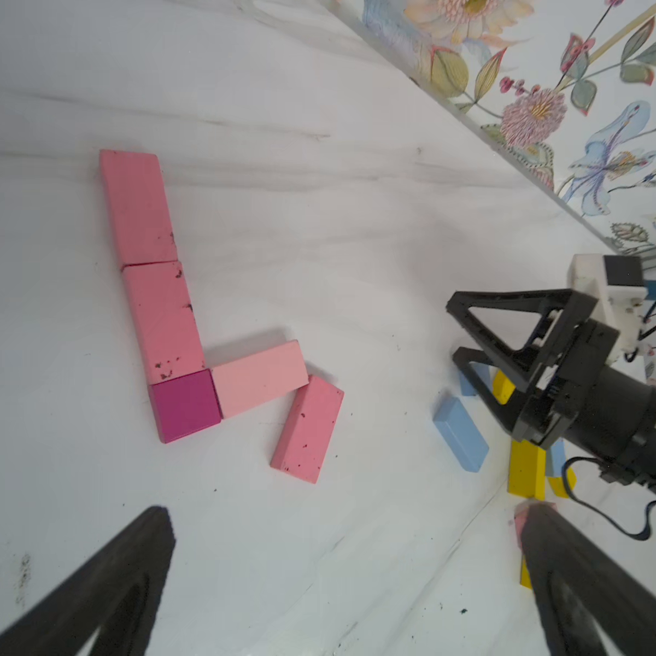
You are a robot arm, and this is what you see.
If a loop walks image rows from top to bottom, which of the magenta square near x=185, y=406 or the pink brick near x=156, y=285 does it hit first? the pink brick
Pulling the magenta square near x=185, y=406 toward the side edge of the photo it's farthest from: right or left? right
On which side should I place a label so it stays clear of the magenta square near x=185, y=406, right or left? right
